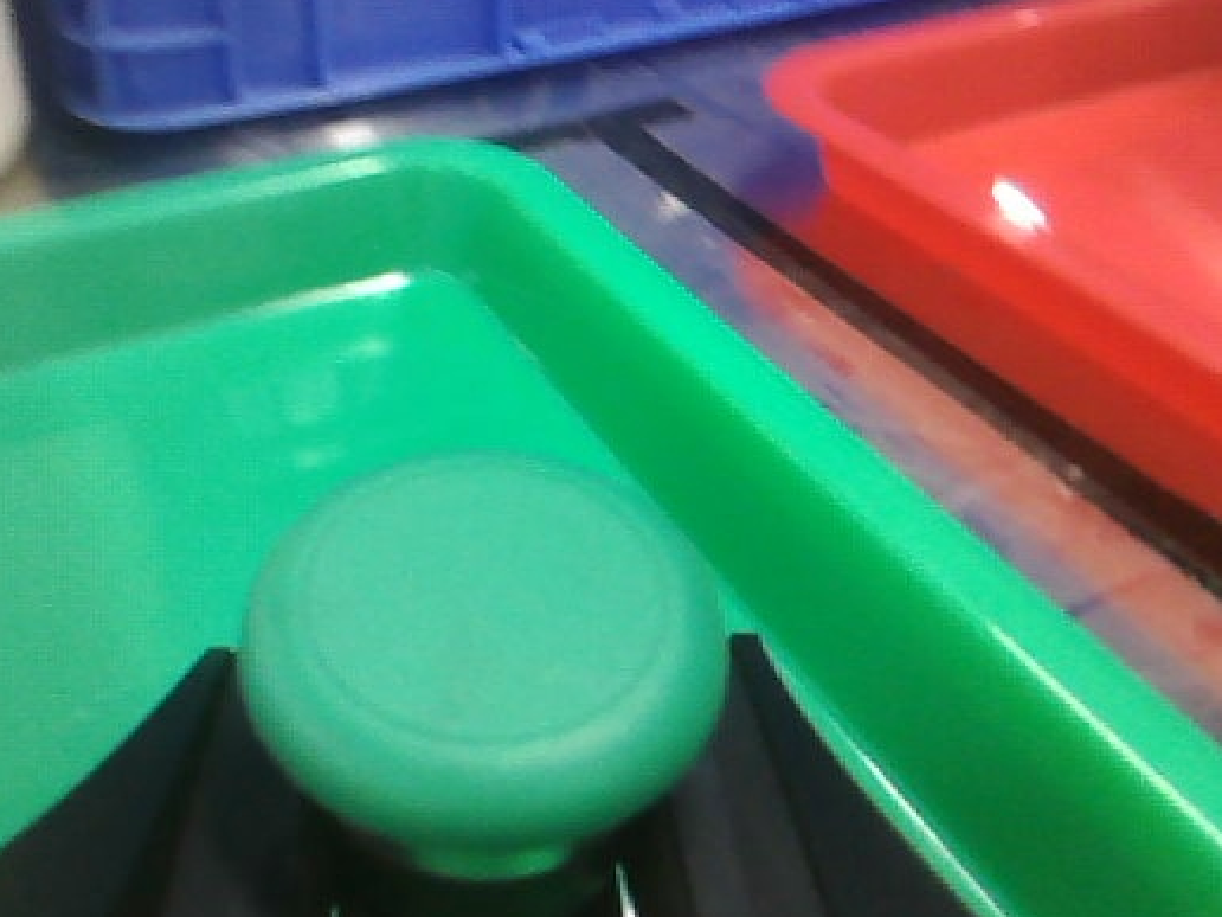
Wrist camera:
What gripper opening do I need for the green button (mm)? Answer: 35 millimeters.
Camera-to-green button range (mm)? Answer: 81 millimeters.
